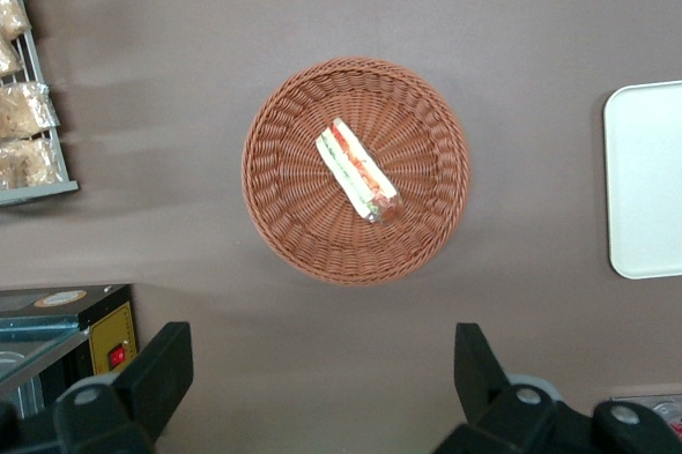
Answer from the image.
### How far are you from the sandwich? Measure from the fingertips.
a. 18.7 centimetres
b. 39.0 centimetres
c. 169.5 centimetres
d. 81.3 centimetres
b

